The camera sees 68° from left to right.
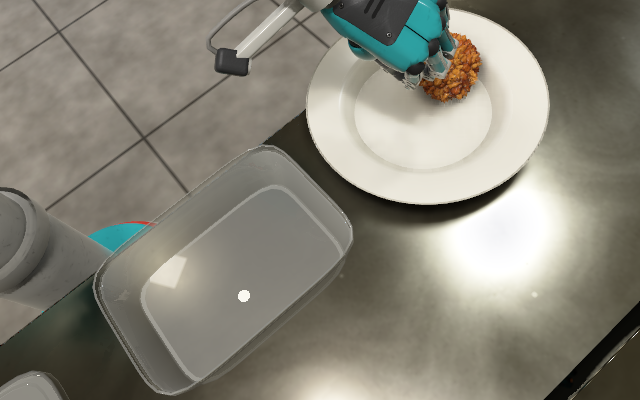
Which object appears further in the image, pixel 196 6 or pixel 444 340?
pixel 196 6

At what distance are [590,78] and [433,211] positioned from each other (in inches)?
7.00

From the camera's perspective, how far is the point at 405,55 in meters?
0.274

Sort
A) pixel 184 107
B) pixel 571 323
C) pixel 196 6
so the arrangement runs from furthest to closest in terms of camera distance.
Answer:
pixel 196 6 > pixel 184 107 > pixel 571 323

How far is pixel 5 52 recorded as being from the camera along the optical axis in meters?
1.643

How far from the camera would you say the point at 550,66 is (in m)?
0.406

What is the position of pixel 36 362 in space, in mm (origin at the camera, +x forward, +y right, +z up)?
(360, -213, -122)

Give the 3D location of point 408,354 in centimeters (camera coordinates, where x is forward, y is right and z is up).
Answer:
(32.7, 6.0, -10.6)

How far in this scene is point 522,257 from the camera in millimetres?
343

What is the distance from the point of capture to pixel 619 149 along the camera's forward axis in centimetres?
36.7

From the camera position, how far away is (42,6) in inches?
67.55

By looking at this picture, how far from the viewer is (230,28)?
1.546 m

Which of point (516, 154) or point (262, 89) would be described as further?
point (262, 89)

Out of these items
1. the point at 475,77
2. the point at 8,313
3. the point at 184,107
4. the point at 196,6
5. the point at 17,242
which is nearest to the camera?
the point at 475,77

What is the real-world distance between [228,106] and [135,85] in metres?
0.329

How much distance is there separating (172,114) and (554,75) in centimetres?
122.2

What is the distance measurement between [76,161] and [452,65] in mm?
1312

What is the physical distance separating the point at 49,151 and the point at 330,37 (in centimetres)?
91.8

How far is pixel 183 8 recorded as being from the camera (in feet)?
5.293

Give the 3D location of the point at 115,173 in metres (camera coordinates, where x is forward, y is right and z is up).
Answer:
(1.372, -0.587, 0.076)

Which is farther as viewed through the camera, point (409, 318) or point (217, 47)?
point (217, 47)

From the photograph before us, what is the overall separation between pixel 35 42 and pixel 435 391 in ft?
5.977

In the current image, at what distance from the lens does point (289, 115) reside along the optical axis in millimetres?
1373
